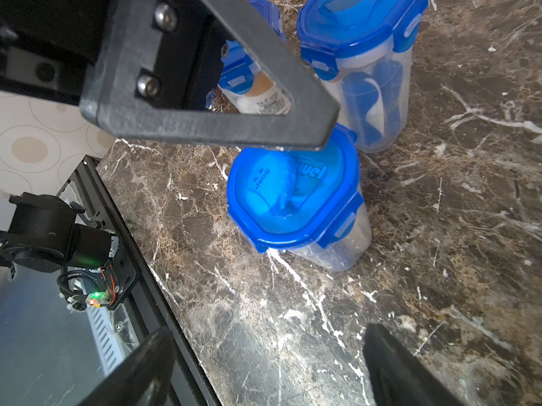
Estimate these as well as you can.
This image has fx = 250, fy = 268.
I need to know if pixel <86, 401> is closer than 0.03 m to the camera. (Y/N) N
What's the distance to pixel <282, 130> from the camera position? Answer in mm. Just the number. 85
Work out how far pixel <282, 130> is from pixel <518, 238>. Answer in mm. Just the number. 240
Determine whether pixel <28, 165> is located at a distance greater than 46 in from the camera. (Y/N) N
